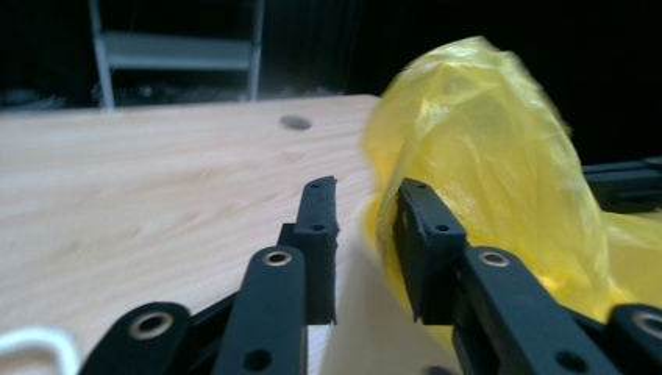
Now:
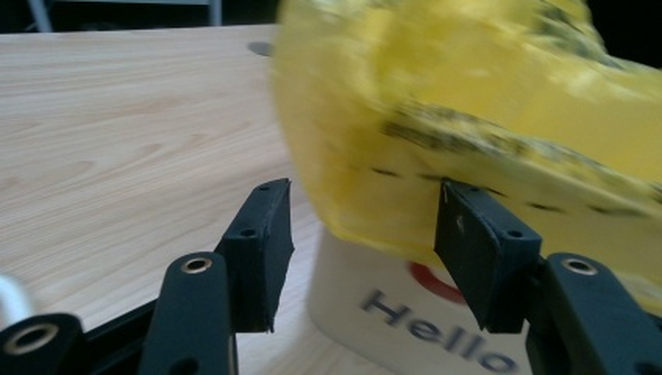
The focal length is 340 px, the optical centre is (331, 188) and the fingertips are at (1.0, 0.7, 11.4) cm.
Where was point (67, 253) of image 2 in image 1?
[112, 312]
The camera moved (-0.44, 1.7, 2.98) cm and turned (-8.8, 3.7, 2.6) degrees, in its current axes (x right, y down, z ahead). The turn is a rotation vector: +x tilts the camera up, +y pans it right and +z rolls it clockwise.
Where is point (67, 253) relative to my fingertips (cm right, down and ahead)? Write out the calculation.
Same point in image 1: (112, 312)
Lens distortion: small
With the camera's turn undone = (112, 312) rotated by (8.8, -3.7, -2.6) degrees = (95, 270)
Shift in x = 95 - 67 = 28 px
Pixels from centre = 95 - 331 = -236 px
Depth = (focal length * move right - pixels from centre * move ahead) / shift = (340 * (-0.44) - (-236) * 2.98) / 28 = (-149.6 - (-703.28)) / 28 = 553.68 / 28 = 19.8 cm
Right of the camera ~ -15.6 cm
Down from the camera ~ 3.9 cm
From the fingertips = (right, down, depth) - fingertips = (-15.6, 3.9, 19.8) - (1.0, 0.7, 11.4) = (-16.6, 3.2, 8.4) cm
Between the fingers? no
